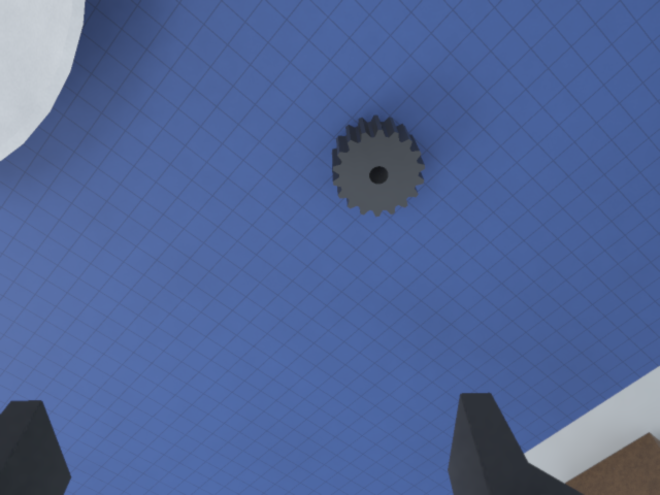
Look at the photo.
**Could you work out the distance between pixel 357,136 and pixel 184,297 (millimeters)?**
about 95 mm

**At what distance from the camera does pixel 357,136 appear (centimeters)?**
about 17.3 cm

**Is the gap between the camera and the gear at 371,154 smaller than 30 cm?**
yes

